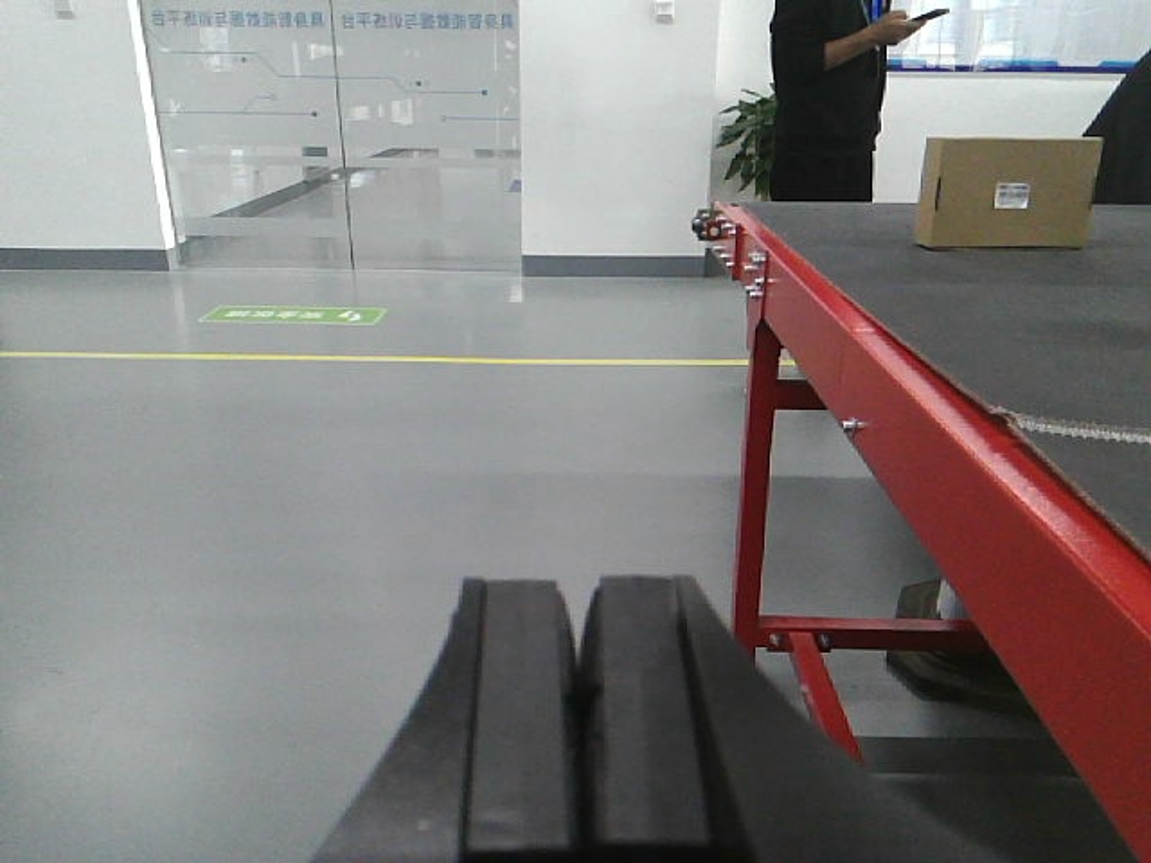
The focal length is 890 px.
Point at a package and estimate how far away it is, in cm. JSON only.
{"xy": [993, 189], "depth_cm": 127.0}
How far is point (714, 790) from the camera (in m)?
0.082
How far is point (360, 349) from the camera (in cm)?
335.9
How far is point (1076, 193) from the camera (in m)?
1.270
